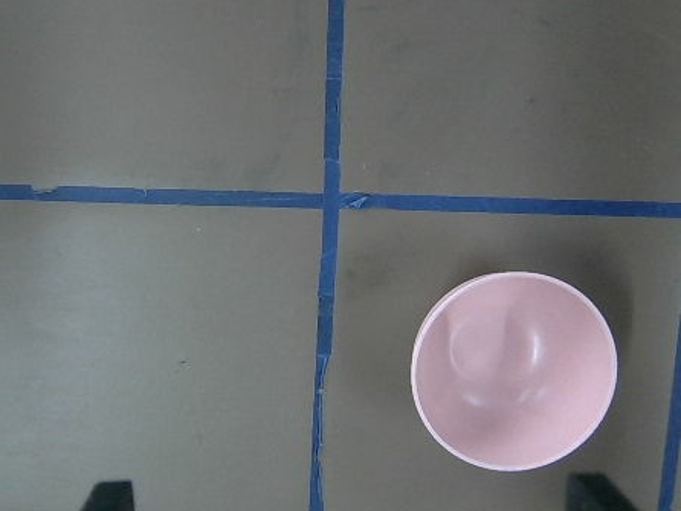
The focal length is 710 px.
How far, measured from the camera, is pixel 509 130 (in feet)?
1.486

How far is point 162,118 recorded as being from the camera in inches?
17.11

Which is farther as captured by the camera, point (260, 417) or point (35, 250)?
point (260, 417)

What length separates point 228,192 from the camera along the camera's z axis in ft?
1.461

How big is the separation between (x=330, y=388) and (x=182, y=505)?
0.423 feet

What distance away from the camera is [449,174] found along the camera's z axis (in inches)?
17.91

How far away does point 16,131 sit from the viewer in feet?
1.407

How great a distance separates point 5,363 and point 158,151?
0.172 m

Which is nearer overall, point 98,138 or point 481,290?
point 98,138

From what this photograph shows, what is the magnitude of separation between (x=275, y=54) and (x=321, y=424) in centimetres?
24.3

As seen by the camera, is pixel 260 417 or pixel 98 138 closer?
pixel 98 138

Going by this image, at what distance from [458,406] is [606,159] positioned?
7.22 inches

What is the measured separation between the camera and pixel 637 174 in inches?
18.26

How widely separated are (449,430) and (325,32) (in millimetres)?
255

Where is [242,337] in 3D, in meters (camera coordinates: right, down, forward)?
(-0.064, 0.054, 0.461)

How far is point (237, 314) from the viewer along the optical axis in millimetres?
458

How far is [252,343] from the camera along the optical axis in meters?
0.462

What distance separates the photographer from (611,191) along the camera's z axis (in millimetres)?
465

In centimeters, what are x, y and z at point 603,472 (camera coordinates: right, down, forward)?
(17.8, 14.7, 49.7)

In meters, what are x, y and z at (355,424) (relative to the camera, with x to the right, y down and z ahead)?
(0.009, 0.113, 0.478)

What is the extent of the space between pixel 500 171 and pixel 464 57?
0.075m
